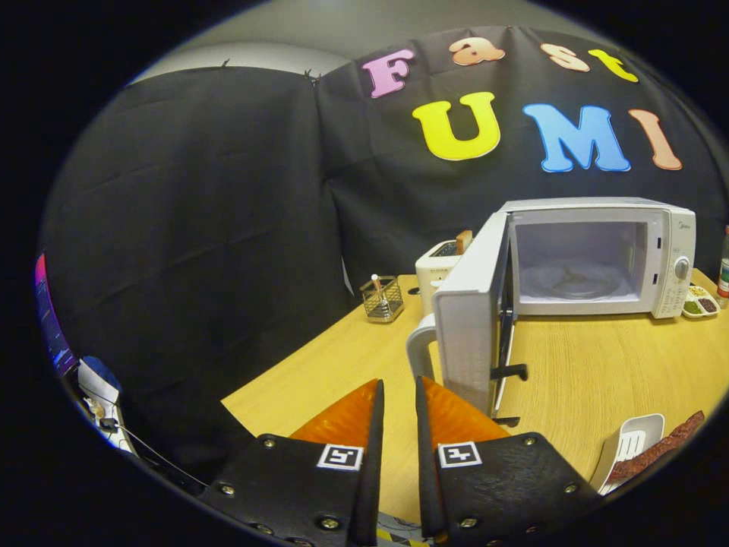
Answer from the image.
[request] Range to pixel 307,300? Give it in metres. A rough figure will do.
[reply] 0.95m
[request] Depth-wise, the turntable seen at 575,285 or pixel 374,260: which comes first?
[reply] the turntable seen at 575,285
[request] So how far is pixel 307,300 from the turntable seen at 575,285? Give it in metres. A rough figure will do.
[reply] 0.88m
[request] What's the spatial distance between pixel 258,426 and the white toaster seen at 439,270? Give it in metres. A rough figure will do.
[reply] 0.49m
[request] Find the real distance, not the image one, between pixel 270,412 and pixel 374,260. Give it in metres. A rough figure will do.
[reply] 0.78m
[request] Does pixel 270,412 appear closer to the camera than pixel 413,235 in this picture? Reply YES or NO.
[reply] YES
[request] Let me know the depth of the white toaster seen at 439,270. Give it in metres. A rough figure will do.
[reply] 0.46m
